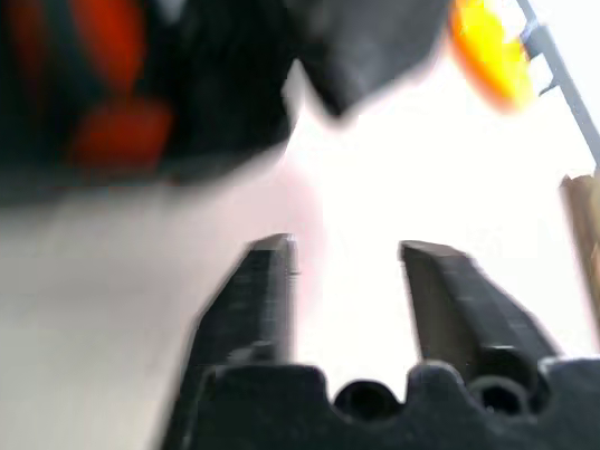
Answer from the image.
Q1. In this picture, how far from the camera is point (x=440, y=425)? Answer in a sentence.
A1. Its depth is about 5.3 centimetres.

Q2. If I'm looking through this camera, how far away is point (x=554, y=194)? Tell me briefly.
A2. Somewhere near 45.3 centimetres.

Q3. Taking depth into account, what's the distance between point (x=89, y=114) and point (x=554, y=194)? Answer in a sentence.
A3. It's about 46.7 centimetres.

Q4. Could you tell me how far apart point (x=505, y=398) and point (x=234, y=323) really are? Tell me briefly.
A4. About 4.3 centimetres apart.

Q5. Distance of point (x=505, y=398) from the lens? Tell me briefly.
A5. Looks like 6.2 centimetres.

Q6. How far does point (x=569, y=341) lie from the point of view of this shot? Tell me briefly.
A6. Roughly 31.0 centimetres.

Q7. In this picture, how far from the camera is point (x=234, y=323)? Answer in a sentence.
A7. Point (x=234, y=323) sits about 7.4 centimetres away.

